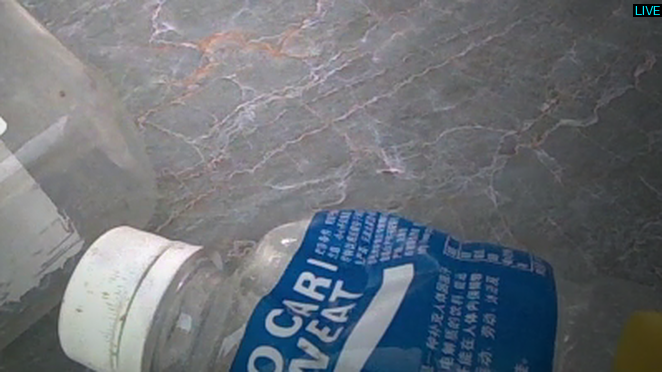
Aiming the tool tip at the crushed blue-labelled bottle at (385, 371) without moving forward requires 1.4 cm to the right and 0.9 cm down.
